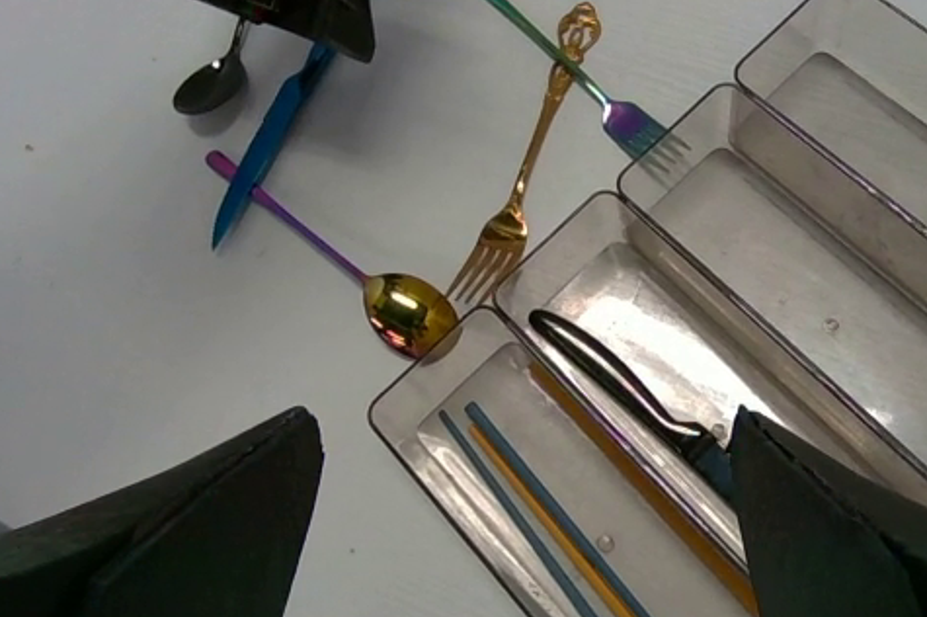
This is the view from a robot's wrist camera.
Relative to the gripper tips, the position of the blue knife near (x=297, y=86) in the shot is higher.
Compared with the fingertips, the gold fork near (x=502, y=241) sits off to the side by 2.6 cm left.
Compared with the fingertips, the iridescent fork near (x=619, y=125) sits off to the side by 4.0 cm right.
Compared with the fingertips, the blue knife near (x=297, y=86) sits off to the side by 15.7 cm left.
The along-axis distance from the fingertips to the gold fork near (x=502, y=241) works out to 23.1 cm.
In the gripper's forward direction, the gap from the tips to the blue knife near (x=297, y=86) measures 33.8 cm.
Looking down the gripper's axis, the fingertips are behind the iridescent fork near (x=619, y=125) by 28.6 cm.
